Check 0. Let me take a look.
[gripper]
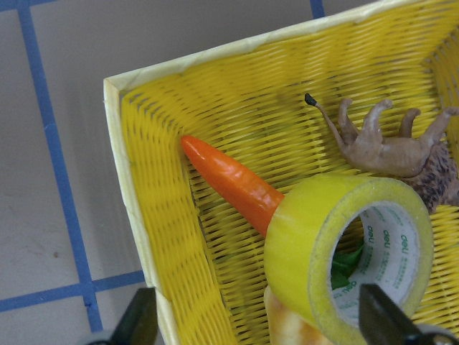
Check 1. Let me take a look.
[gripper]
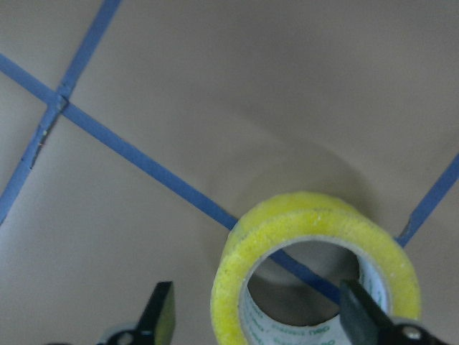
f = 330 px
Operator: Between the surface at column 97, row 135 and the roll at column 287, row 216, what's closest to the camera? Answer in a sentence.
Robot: That's the roll at column 287, row 216.
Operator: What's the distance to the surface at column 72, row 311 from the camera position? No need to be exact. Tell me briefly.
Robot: Looks like 0.24 meters.
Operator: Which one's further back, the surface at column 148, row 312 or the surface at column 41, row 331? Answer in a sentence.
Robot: It would be the surface at column 41, row 331.
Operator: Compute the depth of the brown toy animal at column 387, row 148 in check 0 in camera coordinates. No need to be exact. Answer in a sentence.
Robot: The brown toy animal at column 387, row 148 in check 0 sits about 0.24 meters away.
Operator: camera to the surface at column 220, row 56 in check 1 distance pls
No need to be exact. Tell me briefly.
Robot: Around 0.21 meters.
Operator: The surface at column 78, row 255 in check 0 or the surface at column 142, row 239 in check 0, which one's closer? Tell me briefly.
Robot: the surface at column 142, row 239 in check 0
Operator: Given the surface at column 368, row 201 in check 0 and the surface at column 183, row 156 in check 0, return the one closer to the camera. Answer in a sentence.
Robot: The surface at column 368, row 201 in check 0 is closest.
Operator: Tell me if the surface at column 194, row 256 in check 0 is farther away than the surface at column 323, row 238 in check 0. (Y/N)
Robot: Y
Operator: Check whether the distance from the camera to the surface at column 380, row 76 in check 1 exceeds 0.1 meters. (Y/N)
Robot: Y
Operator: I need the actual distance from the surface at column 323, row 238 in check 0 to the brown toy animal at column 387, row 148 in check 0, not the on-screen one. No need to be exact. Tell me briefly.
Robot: About 0.10 meters, straight-line.
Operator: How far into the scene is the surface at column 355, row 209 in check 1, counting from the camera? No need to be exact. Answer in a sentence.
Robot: I'd estimate 0.22 meters.
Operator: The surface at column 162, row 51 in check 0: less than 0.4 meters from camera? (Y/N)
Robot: Y
